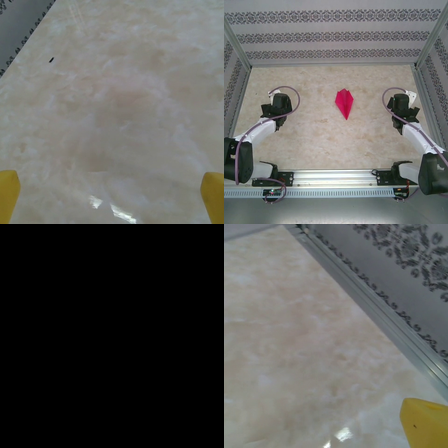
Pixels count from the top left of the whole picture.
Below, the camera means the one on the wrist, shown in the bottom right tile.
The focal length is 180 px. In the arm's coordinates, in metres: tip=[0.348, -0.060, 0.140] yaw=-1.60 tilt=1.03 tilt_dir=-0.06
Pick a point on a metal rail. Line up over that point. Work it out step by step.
Metal rail: at (380, 312)
Spot straight below the gripper: (304, 434)
Offset right in the picture ≈ 0.126 m
Offset up in the picture ≈ 0.182 m
Picture right, in the arm's axes = (cos(yaw), sin(yaw)) = (cos(-1.60), sin(-1.60)) = (-0.029, -1.000)
Picture up, in the arm's axes = (-sin(yaw), cos(yaw)) = (1.000, -0.029)
Move = offset right × picture right + offset up × picture up = 0.126 × (-0.029, -1.000) + 0.182 × (1.000, -0.029) = (0.178, -0.131) m
Target = tip + move = (0.348, -0.060) + (0.178, -0.131) = (0.526, -0.191) m
Length of the move = √(0.178² + (-0.131)²) = 0.221 m
Lined up before the move (within 0.02 m)? 0.221 ≥ 0.02, so no
